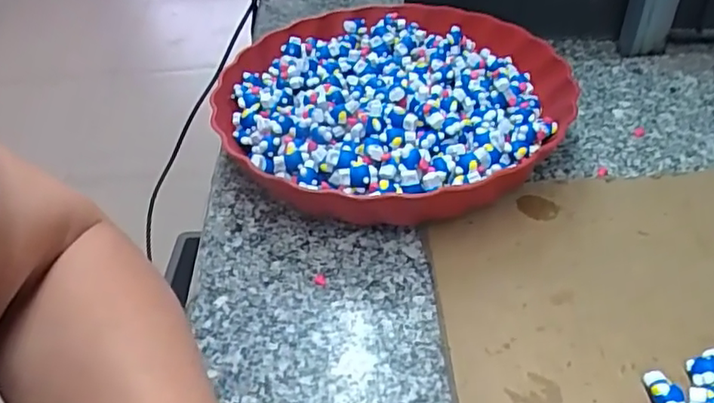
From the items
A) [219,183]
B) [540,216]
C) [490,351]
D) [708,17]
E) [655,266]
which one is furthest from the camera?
[708,17]

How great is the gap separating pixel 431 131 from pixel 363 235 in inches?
3.05

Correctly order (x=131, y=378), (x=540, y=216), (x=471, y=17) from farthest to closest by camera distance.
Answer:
(x=471, y=17), (x=540, y=216), (x=131, y=378)

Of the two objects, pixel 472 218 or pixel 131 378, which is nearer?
pixel 131 378

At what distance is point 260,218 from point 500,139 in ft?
0.533

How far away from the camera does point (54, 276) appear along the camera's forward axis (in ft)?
0.846

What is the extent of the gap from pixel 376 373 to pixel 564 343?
0.099 metres

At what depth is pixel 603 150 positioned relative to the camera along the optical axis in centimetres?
43.0

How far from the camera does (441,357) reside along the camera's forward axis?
1.014 ft

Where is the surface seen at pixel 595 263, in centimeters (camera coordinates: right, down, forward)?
(13.8, 3.6, 34.3)

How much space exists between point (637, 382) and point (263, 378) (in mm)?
185

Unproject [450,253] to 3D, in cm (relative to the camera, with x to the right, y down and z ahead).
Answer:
(5.6, 3.1, 36.0)

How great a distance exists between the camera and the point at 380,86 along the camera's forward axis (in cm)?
41.7

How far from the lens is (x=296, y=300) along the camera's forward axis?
341 millimetres

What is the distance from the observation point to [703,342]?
30.1cm

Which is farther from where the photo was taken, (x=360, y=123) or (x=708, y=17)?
(x=708, y=17)

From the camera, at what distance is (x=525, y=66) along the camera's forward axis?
0.471 metres

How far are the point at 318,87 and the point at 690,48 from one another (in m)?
0.376

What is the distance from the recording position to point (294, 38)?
489 mm

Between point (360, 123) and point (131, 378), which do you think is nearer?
point (131, 378)

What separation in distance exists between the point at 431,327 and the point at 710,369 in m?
0.134

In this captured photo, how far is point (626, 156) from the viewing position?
0.422 metres

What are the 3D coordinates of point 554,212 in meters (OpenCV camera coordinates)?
(0.126, 0.007, 0.379)
